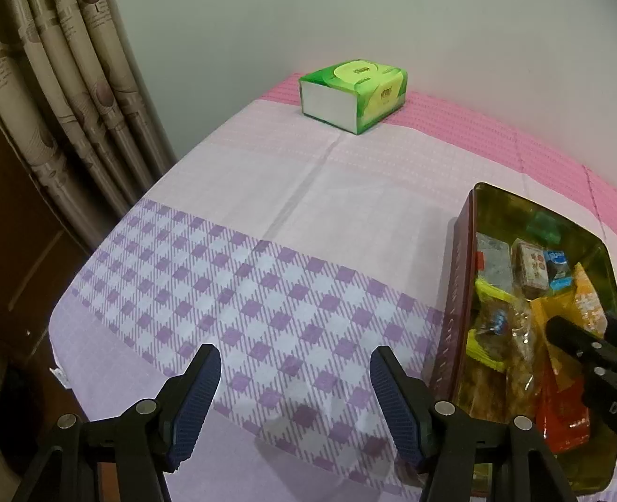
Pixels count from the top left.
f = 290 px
**Question:** What's the distance from my viewpoint to the tablecloth at (246, 284) in mm? Leave out the unit.
**Answer:** 218

**Question:** Find the depth of the green tissue box at (354, 94). (Unit: mm) Leave out the unit.
**Answer:** 299

**Question:** Estimate how far from the lens the spot at (206, 84) is. (Unit: mm) Leave out the unit.
**Answer:** 605

**Question:** Say the depth of the spot at (322, 214). (Unit: mm) Leave out the unit.
**Answer:** 258

**Question:** Which has the lower depth value, the spot at (356, 363) or the spot at (245, 212)?
**Answer:** spot at (356, 363)

**Question:** How far does the spot at (102, 318) lie from the point of view of this shot in mm? Leave out the unit.
**Answer:** 204

